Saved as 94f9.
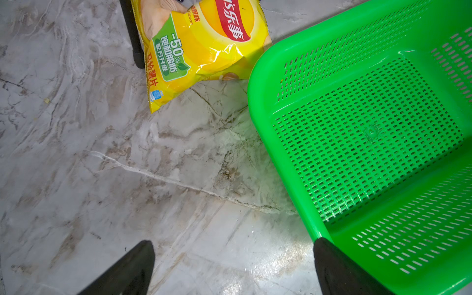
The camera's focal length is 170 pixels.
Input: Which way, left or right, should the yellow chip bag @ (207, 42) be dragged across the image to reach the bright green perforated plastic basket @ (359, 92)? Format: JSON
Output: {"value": "right"}
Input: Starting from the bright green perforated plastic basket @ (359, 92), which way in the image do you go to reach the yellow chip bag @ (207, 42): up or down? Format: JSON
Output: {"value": "up"}
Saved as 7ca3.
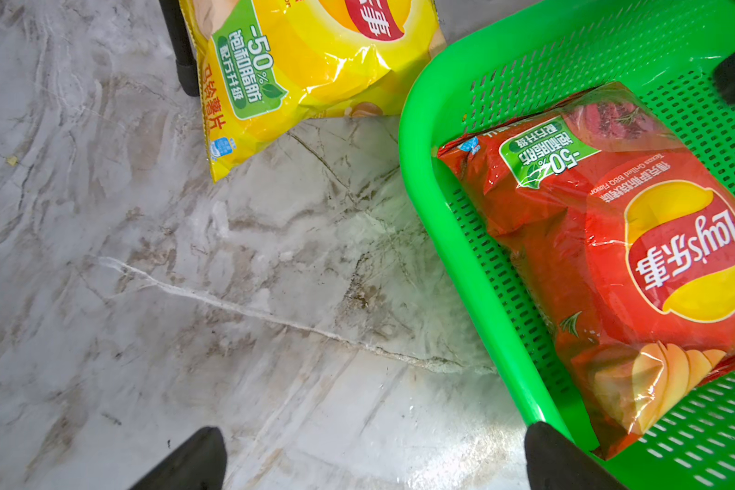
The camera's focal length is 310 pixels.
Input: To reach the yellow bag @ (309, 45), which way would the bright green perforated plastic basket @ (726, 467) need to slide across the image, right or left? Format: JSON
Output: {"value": "left"}
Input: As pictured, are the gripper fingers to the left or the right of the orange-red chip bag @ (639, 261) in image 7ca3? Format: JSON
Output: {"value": "left"}
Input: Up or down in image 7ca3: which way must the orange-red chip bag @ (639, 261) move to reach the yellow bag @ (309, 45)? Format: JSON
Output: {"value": "up"}
